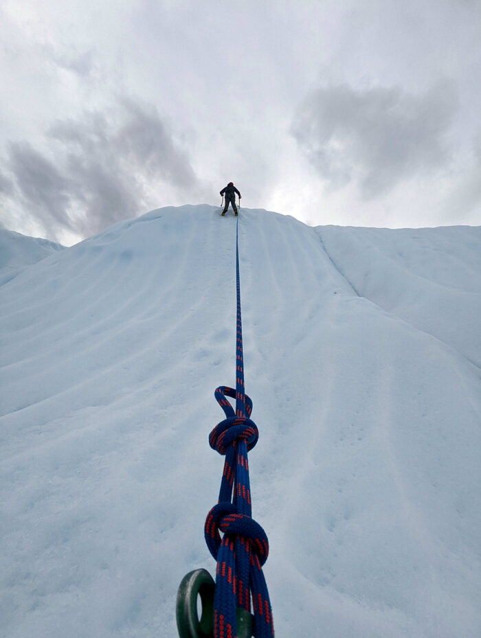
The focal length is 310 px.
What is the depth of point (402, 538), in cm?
703.0
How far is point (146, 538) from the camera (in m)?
7.08
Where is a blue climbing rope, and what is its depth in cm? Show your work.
Location: (236, 509)
Opposite edges: (236, 231), (236, 633)
Apparent size = 633 - 231 = 402 px
Physical size: about 600.0 cm
Distance from the camera = focal length * physical size / apparent size = 310 * 600.0 / 402 = 462.7 cm
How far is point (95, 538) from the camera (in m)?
7.04
